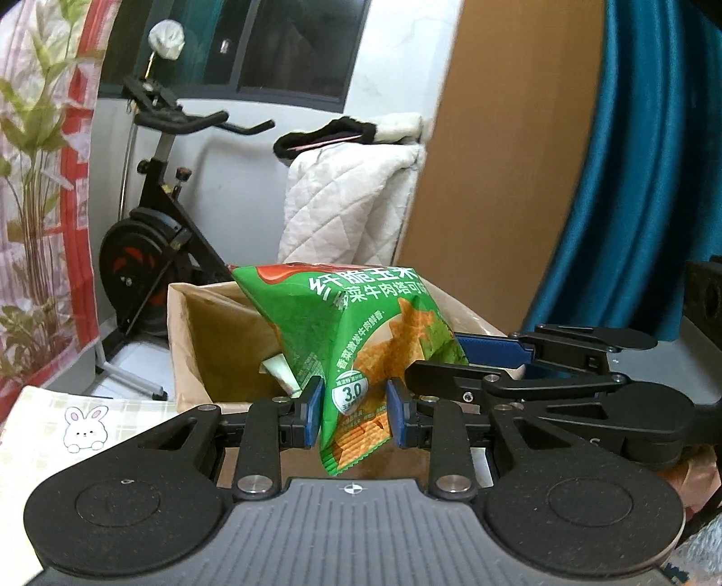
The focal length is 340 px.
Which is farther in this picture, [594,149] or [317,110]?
[317,110]

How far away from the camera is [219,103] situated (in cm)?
108.7

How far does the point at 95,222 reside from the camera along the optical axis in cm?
106.7

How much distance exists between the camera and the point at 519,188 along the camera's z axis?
57.2cm

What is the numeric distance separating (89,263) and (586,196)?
1294mm

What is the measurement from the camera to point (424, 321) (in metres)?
0.174

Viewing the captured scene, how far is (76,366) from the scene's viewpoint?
2.647ft

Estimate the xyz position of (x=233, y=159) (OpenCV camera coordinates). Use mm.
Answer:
(-480, -559, 1169)

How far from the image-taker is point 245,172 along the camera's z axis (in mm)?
1184

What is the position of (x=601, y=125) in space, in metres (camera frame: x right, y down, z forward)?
(0.489, -0.359, 0.476)

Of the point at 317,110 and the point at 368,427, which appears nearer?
the point at 368,427

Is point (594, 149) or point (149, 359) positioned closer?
point (594, 149)

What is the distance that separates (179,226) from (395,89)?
882 millimetres

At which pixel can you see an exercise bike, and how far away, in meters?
(154, 253), 1.010 meters

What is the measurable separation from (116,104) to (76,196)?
0.632 m

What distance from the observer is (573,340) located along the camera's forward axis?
16.9cm

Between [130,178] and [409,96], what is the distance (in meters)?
1.195

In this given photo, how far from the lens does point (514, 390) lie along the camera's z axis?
124mm
